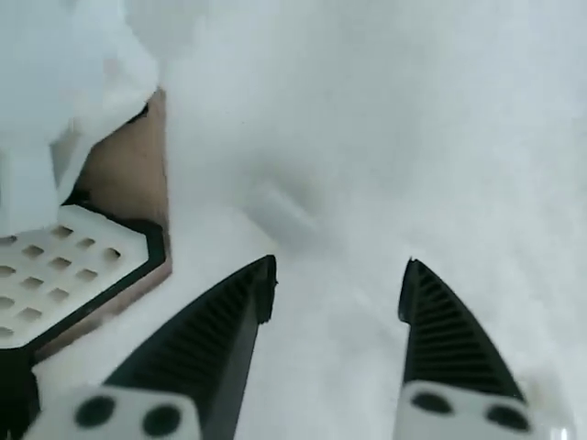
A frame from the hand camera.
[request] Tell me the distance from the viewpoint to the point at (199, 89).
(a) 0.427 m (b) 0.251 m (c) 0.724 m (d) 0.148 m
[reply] d
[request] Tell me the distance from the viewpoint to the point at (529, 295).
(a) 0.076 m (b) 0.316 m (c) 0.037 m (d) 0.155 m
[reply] d
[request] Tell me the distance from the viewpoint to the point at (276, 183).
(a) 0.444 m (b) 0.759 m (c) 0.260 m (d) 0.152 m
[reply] d
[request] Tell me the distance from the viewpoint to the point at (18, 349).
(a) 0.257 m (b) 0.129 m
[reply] b
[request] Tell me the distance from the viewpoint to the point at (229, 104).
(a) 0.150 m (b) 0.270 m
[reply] a
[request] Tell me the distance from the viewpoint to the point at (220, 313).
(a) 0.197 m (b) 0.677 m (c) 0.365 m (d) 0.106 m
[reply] d
